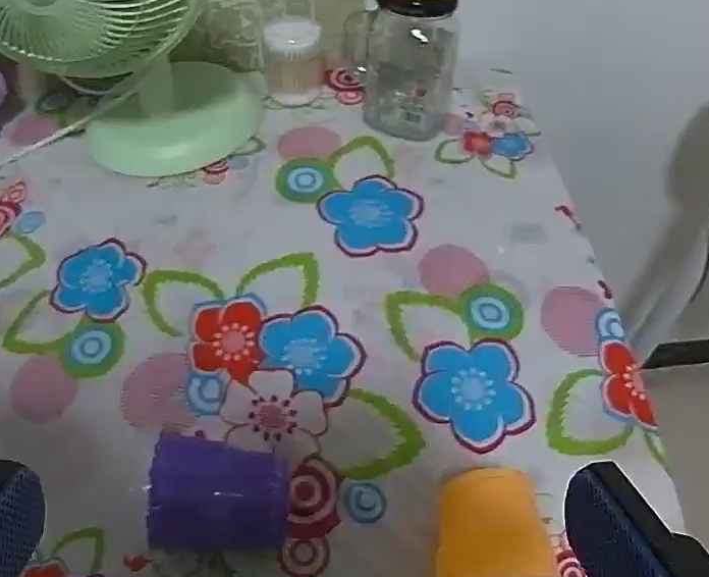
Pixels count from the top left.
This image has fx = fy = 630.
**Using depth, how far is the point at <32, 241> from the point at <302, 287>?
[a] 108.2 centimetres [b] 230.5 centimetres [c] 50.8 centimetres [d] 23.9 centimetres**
[d] 23.9 centimetres

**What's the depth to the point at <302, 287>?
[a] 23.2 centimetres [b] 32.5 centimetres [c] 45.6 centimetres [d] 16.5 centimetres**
[c] 45.6 centimetres

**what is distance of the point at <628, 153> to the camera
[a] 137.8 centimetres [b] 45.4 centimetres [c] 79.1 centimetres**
[c] 79.1 centimetres

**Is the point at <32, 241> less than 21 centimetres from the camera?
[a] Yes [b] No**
[b] No

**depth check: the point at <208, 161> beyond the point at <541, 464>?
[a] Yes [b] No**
[a] Yes

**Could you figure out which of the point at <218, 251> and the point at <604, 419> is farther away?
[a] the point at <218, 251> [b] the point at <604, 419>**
[a] the point at <218, 251>

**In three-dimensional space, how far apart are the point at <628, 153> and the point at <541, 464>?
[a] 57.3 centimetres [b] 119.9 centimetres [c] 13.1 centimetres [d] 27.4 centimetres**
[a] 57.3 centimetres

